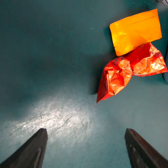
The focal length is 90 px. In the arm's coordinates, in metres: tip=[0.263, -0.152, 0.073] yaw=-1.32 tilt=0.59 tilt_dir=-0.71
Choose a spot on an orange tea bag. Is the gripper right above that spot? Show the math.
Orange tea bag: at (135, 30)
Going straight down, the gripper lands at: (67, 109)
Error right in the image ≈ 0.124 m
Error up in the image ≈ 0.125 m
Image right, in the arm's axes = (cos(yaw), sin(yaw)) = (cos(-1.32), sin(-1.32)) = (0.248, -0.969)
Image up, in the arm's axes = (-sin(yaw), cos(yaw)) = (0.969, 0.248)
Move = error right × image right + error up × image up = 0.124 × (0.248, -0.969) + 0.125 × (0.969, 0.248) = (0.152, -0.089) m
Goal = tip + move = (0.263, -0.152) + (0.152, -0.089) = (0.415, -0.241) m
Distance to move = √(0.152² + (-0.089)²) = 0.176 m
Lined up (within 0.02 m)? 0.176 ≥ 0.02, so no
